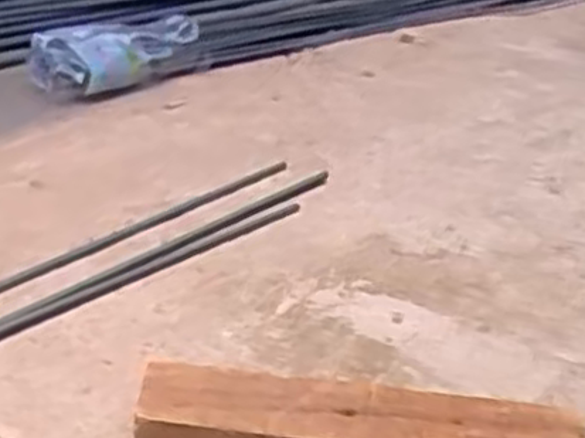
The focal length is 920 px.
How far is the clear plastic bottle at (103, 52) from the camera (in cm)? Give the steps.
Edges: (28, 64), (198, 42)
Physical size ≈ 23.8 cm
Size in pixels = √((198 − 28)² + (64 − 42)²) = 171 px
Depth = focal length × physical size ÷ size in pixels = 920 × 23.8 ÷ 171 = 128.0 cm
